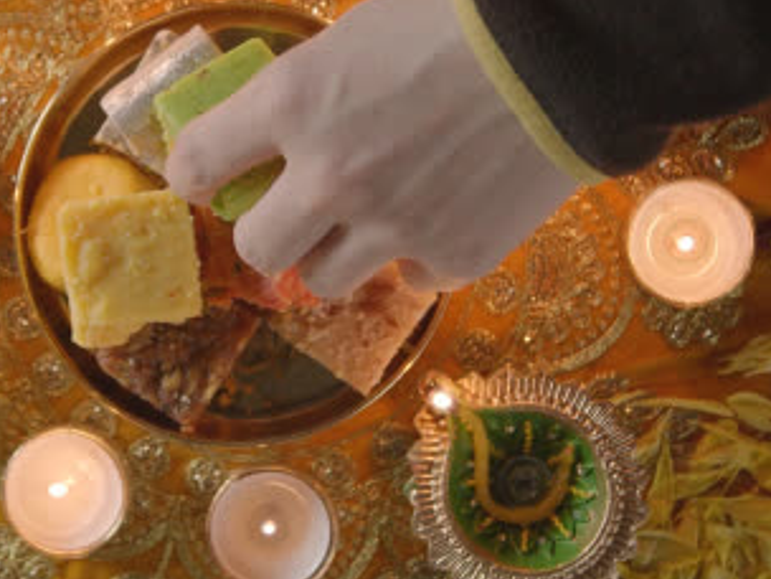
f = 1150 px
| direct distance the green sweet located at x=209, y=97–the decorative gold tray located at x=267, y=359 | 8.9 cm |
| the green sweet located at x=209, y=97-to-tea light candle located at x=64, y=491 depth gap | 5.0 cm |
| the yellow sweet located at x=128, y=265 distance from viewpoint | 32.8 cm |
| the decorative gold tray located at x=267, y=359 range from camera | 35.9 cm |
| the tea light candle located at x=64, y=491 / the spot at x=592, y=285 distance | 18.2 cm |
| the spot at x=592, y=285 observed depth | 37.4 cm |
